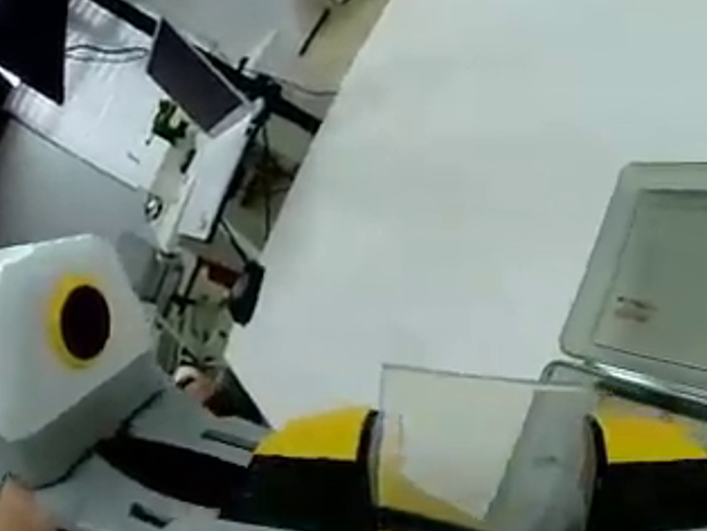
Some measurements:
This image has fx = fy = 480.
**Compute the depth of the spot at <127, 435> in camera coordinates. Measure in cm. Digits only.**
14.7

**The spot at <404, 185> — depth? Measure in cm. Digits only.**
50.1

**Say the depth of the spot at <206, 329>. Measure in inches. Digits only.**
132.8

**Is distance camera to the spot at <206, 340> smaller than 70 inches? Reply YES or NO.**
NO

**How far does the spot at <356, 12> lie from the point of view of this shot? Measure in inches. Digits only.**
148.4

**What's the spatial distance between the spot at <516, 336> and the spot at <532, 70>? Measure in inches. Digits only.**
9.9

